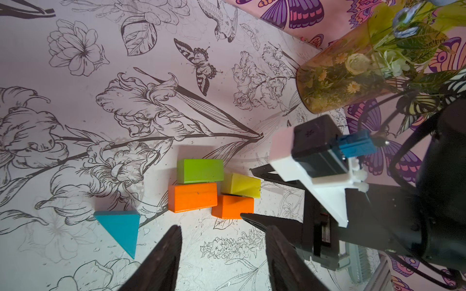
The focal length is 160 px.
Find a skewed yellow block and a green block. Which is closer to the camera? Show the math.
Skewed yellow block: at (240, 185), depth ≈ 25.3 cm
Green block: at (203, 170), depth ≈ 22.4 cm
Compare the depths: 22.4 < 25.3
Closer to the camera: green block
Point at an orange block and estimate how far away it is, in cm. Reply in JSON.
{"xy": [190, 196], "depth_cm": 20.8}
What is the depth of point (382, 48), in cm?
32.6
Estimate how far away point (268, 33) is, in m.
0.42
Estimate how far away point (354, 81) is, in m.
0.36
